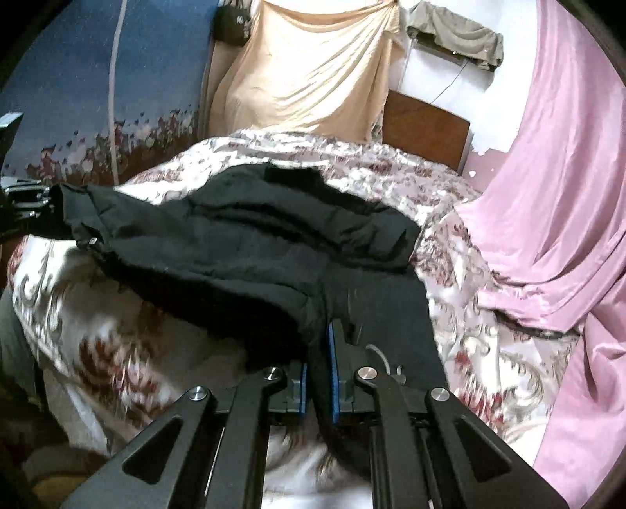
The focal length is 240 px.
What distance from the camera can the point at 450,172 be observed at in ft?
4.779

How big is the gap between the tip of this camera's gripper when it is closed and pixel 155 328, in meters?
0.172

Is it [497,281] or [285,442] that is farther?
[497,281]

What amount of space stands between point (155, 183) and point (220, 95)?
4.251 feet

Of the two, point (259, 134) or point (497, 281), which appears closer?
point (497, 281)

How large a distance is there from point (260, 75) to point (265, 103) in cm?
28.3

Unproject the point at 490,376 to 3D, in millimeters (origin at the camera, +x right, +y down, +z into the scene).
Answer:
(237, 149, 235)

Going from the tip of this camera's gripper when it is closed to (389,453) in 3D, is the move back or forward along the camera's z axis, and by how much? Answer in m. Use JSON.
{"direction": "back", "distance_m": 0.086}

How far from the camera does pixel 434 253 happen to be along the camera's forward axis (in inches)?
19.64

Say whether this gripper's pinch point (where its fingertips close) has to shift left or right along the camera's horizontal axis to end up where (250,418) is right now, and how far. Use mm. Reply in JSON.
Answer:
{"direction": "left", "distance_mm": 19}

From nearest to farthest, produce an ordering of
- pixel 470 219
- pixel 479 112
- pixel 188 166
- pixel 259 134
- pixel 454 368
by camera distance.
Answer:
pixel 454 368 → pixel 188 166 → pixel 470 219 → pixel 259 134 → pixel 479 112

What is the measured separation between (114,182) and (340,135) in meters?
1.442

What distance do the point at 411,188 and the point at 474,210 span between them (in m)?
0.290

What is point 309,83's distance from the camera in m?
1.291

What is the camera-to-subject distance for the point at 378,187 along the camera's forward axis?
33.36 inches

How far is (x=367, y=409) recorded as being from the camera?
64 mm

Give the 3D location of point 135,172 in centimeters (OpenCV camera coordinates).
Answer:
(-91.0, -47.6, 90.9)

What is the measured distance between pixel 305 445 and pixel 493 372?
265 mm

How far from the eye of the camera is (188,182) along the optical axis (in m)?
0.542

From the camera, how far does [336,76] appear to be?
1274 millimetres

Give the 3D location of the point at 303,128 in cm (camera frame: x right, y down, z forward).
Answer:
(-6.4, -83.6, 130.0)

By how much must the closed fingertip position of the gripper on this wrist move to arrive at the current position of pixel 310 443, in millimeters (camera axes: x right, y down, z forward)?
(-4, 110, 31)

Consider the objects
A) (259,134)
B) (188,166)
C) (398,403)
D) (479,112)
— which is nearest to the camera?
(398,403)

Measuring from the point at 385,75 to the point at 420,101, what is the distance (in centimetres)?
34.1

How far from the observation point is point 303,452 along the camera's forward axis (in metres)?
0.154

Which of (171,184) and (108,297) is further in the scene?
(171,184)

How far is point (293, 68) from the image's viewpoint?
1.272m
